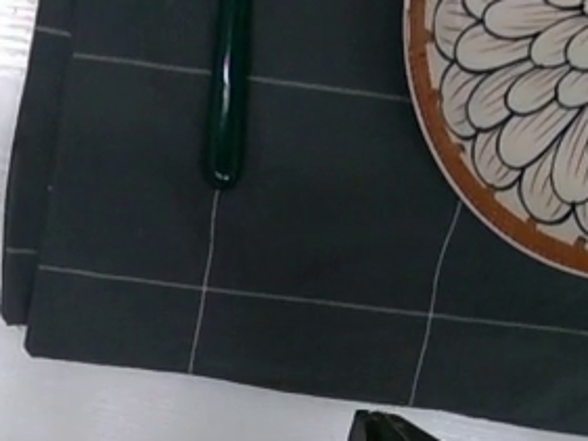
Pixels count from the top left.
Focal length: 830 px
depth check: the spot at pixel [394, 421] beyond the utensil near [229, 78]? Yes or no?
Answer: no
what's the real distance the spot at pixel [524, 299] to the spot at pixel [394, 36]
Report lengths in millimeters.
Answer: approximately 124 millimeters
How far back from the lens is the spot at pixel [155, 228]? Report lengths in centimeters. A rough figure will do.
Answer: approximately 34 centimeters
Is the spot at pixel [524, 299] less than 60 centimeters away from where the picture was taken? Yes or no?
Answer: yes
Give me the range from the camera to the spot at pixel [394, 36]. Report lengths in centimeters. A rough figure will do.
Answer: approximately 34 centimeters
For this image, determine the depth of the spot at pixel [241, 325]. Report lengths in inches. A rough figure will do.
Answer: approximately 14 inches
